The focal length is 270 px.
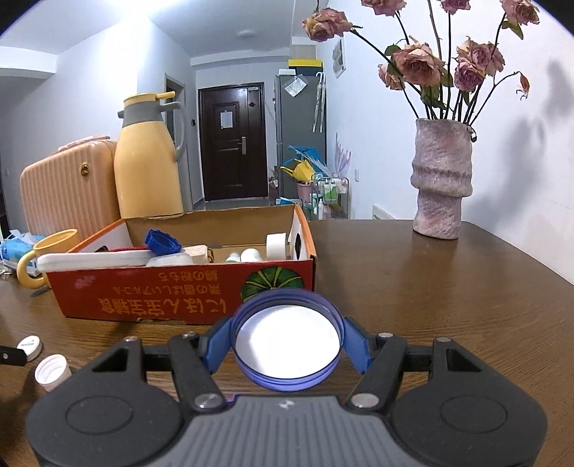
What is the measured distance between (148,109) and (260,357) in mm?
516

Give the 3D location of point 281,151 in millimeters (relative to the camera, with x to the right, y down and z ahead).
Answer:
(-74, -1214, 2847)

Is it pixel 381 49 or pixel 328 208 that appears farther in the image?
pixel 328 208

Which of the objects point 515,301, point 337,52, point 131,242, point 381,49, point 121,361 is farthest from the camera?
point 337,52

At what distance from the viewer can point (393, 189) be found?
3.972 ft

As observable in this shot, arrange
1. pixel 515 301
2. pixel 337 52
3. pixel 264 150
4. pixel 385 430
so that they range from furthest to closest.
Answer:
pixel 264 150
pixel 337 52
pixel 515 301
pixel 385 430

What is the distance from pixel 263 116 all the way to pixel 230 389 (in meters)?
4.727

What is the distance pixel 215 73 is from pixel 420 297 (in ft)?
16.413

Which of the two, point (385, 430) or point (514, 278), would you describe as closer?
point (385, 430)

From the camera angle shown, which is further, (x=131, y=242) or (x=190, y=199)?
(x=190, y=199)

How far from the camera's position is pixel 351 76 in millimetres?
1592

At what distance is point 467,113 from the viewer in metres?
0.367

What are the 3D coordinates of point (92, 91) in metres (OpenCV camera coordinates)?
(-2.178, -1.867, 1.905)

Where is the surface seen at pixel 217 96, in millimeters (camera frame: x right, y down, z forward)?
(-1246, -2862, 3960)

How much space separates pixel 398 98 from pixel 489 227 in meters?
0.806

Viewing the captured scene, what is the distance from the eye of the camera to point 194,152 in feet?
13.461

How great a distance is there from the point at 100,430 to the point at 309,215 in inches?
95.75

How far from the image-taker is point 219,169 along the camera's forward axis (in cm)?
445.9

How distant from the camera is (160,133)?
438 millimetres

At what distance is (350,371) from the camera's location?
19.9cm

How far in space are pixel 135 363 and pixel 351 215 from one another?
2038mm

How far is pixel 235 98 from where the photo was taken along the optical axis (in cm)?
398.9

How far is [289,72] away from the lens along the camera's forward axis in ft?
8.066
